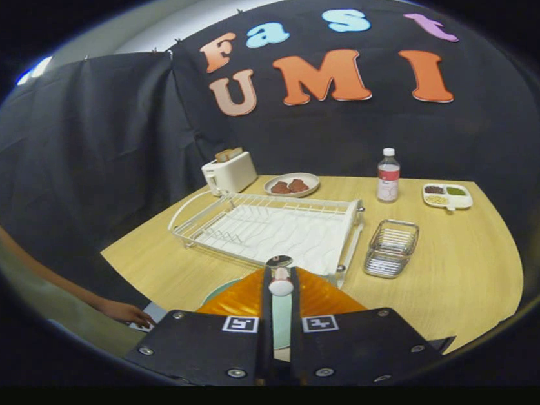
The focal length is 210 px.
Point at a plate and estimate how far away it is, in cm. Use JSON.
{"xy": [310, 180], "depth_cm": 81.1}
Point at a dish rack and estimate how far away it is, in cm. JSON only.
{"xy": [253, 228], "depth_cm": 57.8}
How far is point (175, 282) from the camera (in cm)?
42.2
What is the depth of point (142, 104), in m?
0.904
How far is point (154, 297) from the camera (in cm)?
37.6
